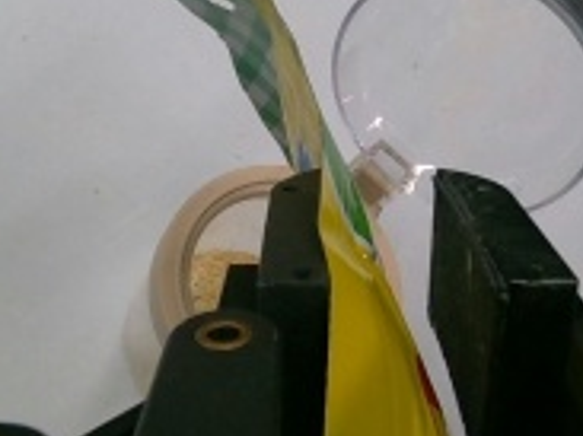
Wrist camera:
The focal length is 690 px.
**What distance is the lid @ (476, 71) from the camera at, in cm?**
19.3 cm

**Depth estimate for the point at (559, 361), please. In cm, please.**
7.9 cm

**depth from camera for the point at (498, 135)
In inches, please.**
7.9 in

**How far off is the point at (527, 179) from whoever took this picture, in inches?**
7.8 in

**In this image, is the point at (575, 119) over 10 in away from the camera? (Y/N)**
N

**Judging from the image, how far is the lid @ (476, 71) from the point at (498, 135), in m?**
0.020 m

